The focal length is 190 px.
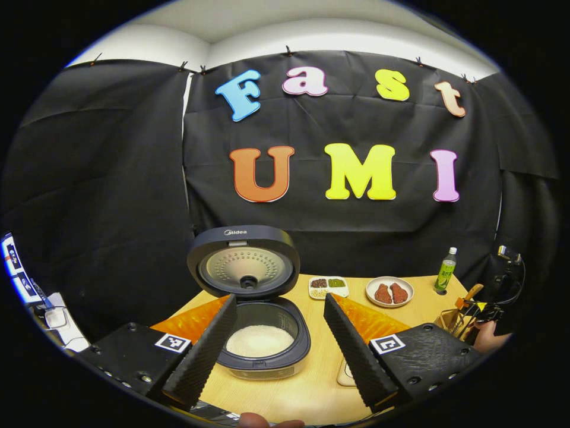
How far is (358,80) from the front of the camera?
0.67 metres

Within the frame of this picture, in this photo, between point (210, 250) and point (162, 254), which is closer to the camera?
point (210, 250)

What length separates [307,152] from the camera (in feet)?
2.77

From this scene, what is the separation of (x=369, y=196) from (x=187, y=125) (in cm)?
107.2

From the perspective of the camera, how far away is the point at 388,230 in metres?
0.80

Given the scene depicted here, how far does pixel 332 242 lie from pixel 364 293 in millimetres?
337

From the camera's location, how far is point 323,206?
88.0cm

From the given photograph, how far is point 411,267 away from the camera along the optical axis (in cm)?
80.3

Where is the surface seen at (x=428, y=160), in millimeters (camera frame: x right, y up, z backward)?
(665, 284, -659)

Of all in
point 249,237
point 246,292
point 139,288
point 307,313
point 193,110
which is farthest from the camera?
point 193,110

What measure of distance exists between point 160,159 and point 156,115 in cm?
28.3

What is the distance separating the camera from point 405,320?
426 mm

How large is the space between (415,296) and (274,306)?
550 millimetres

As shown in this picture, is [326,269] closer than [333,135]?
No

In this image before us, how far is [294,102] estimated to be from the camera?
31.10 inches

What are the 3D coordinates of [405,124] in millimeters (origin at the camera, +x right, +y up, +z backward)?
(572, 489, -673)

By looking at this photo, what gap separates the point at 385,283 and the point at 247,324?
1.849ft

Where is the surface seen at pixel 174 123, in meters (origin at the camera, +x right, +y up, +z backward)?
(-0.612, 0.570, -0.807)

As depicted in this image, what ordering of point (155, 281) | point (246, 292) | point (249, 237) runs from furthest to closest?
point (155, 281), point (246, 292), point (249, 237)

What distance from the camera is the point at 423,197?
70.7 centimetres

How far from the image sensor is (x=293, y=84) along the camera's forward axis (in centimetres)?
75.5

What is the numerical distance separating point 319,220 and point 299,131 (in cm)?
49.9

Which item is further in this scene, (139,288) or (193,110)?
(193,110)
